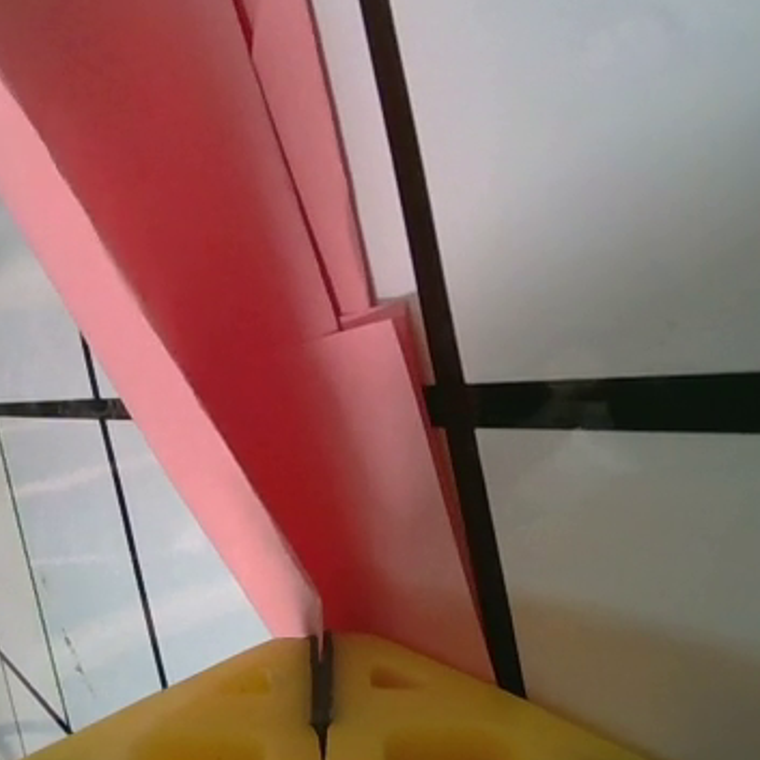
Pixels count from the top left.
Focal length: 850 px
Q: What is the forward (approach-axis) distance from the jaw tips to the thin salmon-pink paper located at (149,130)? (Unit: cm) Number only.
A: 2.3
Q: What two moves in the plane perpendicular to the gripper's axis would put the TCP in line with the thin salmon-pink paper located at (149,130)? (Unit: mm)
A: left by 18; up by 55
